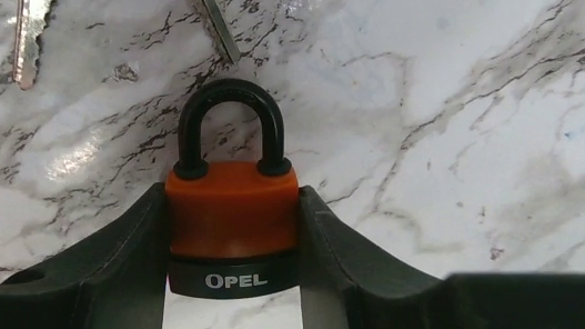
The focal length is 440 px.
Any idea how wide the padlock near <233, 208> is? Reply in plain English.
About 4.0 cm.

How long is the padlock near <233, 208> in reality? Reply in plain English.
Roughly 7.1 cm at its longest.

